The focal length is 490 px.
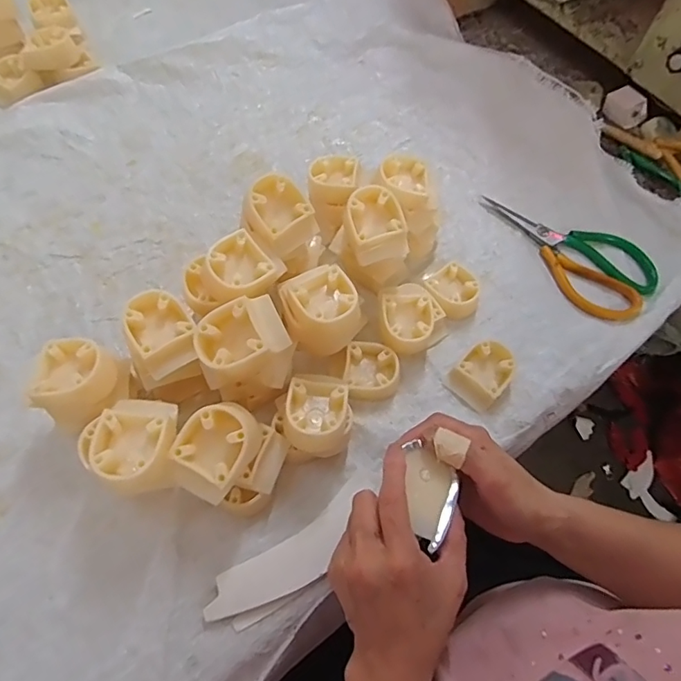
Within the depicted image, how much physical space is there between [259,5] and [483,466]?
690 mm

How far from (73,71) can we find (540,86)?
555 mm

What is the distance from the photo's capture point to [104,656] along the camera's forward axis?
0.336 meters

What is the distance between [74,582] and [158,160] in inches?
16.60

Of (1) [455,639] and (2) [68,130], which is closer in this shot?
(1) [455,639]

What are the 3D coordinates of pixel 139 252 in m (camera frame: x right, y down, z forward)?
(-0.199, -0.086, 0.490)

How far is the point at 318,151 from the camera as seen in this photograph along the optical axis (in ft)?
1.880

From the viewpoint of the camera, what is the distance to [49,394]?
34.1 cm

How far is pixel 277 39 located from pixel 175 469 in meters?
0.565

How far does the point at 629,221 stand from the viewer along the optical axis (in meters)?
0.538

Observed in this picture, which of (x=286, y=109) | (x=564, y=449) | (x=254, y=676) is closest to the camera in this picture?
(x=254, y=676)

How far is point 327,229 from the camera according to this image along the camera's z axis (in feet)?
1.634

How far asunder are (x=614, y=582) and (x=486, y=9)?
0.760 m

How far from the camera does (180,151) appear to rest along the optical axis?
56.0 cm

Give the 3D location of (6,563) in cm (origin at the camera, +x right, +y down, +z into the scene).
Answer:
(-24.1, 16.1, 36.0)

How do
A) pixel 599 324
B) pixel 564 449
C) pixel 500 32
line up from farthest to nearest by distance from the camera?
pixel 564 449 > pixel 500 32 > pixel 599 324

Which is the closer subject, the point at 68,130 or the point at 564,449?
the point at 68,130

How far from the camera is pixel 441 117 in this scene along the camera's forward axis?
0.608 metres

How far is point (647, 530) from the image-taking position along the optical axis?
34.6 cm

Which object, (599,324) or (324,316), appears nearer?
(324,316)

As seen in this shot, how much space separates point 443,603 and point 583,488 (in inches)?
38.92

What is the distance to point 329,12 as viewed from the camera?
655 mm

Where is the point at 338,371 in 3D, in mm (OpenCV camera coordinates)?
(-2, 28, 448)
